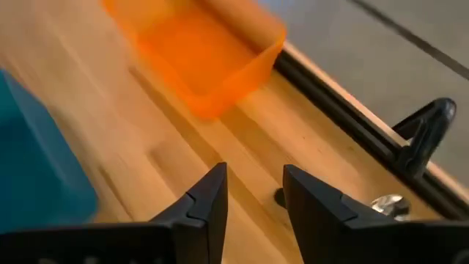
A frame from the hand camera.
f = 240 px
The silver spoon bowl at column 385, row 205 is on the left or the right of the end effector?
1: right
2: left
1
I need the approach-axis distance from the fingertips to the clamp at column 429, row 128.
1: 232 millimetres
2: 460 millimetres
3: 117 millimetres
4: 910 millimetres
3
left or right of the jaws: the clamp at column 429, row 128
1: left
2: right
2
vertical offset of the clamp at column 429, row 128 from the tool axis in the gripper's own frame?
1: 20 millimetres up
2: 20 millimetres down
2
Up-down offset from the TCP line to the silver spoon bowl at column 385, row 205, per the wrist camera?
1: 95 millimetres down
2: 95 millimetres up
1
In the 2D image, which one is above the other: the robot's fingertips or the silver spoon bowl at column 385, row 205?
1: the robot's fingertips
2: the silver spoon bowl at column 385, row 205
1
